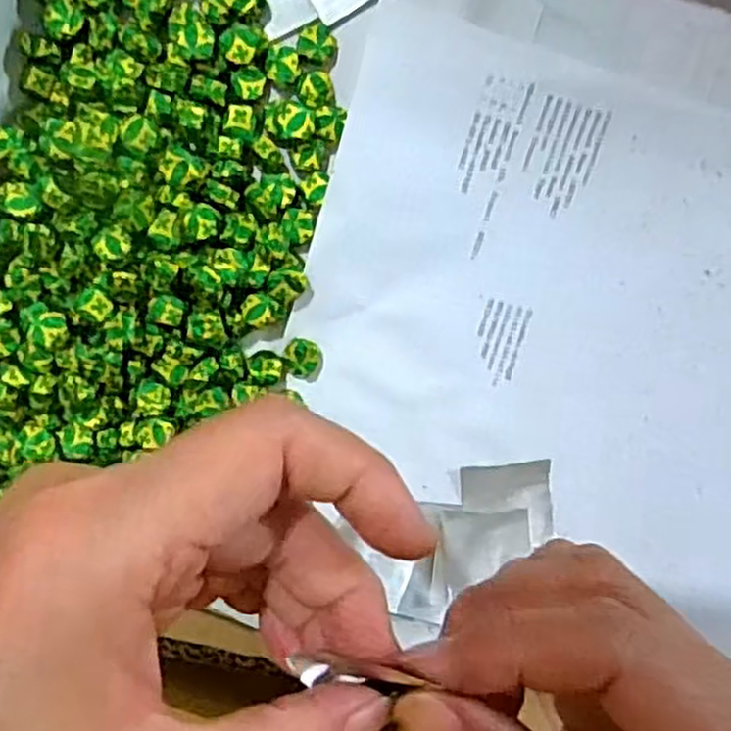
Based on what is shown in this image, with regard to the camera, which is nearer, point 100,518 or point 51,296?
point 100,518

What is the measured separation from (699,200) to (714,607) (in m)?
0.15

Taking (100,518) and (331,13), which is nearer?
(100,518)

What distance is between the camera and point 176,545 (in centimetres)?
13.3

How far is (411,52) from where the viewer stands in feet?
0.83

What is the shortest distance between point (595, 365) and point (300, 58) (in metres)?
0.15

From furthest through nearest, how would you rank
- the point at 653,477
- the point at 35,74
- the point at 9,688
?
the point at 653,477 > the point at 35,74 > the point at 9,688

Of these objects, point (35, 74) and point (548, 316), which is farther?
point (548, 316)

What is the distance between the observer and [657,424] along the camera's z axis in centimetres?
29.4

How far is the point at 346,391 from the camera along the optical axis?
11.08 inches

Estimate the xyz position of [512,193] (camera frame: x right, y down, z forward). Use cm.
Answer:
(5.2, -6.1, 27.2)

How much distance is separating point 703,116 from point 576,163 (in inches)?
1.90

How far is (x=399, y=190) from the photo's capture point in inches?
10.42

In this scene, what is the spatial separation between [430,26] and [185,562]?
0.19 meters

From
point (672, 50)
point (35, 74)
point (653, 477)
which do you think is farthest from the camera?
point (653, 477)

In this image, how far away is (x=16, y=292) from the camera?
25.6cm

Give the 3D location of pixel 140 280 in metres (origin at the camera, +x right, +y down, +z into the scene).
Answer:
(-0.073, -0.028, 0.251)

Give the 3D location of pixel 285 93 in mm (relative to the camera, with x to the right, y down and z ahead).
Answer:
(-27, -90, 256)

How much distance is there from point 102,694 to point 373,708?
5.9 centimetres

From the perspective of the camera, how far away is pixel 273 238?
0.25 meters

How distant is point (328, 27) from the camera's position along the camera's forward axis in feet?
0.82

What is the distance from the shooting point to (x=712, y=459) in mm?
296

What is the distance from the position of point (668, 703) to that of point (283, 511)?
0.276 ft
